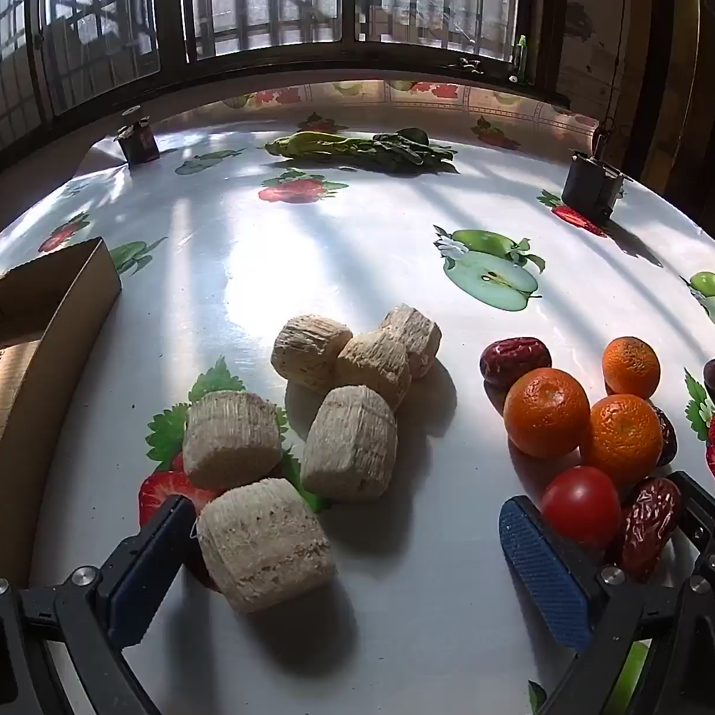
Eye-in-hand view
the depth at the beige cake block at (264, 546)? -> Roughly 0.08 m.
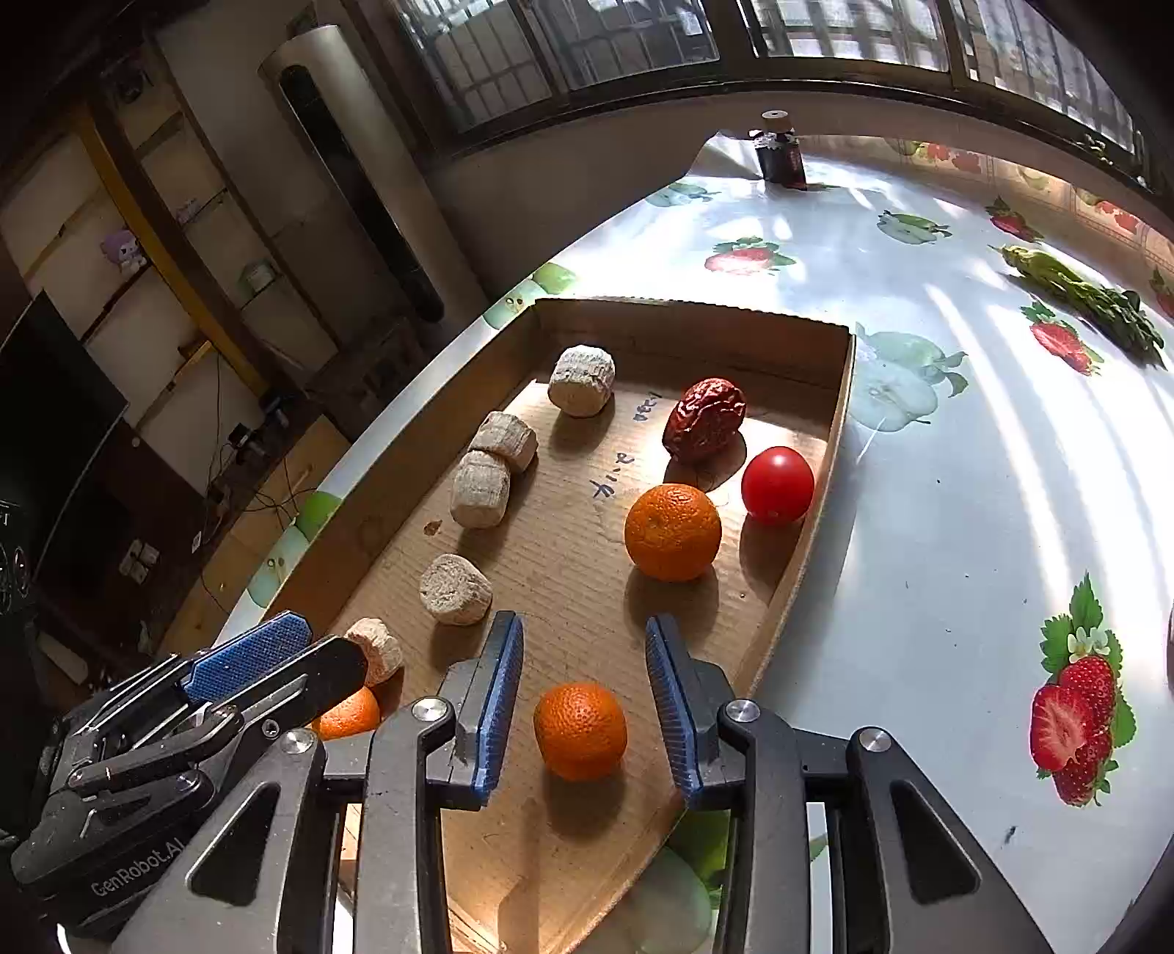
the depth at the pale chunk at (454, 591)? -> Roughly 0.18 m.
